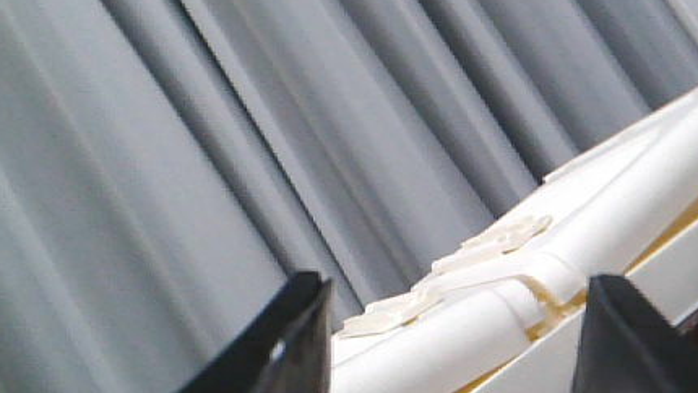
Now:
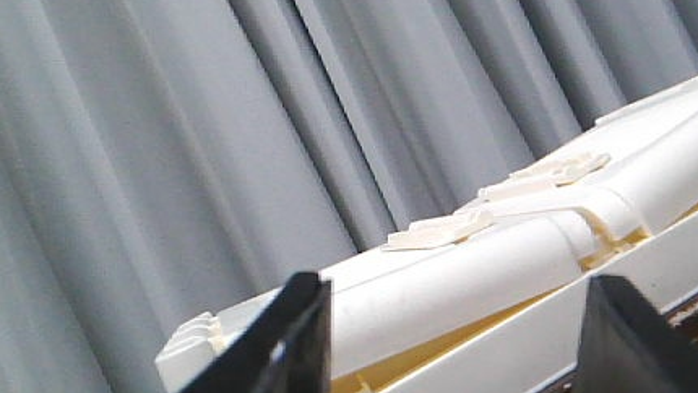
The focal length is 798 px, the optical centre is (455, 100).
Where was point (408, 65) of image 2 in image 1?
[356, 139]
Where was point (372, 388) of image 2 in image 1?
out of view
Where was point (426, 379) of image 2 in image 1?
out of view
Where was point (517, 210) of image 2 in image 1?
[464, 282]
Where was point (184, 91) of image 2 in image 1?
[128, 192]
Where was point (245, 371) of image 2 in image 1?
on the gripper
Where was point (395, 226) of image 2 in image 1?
[358, 305]
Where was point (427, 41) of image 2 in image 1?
[373, 113]
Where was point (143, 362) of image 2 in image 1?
out of view
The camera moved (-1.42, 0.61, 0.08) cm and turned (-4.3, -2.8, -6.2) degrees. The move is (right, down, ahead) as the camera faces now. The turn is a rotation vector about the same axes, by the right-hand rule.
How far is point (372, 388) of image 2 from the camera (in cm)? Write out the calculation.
Same point in image 1: out of view, so can't triangulate
Depth ~ 28.3 cm
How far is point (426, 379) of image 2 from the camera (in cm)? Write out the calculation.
Same point in image 1: out of view, so can't triangulate
Depth ~ 28.3 cm
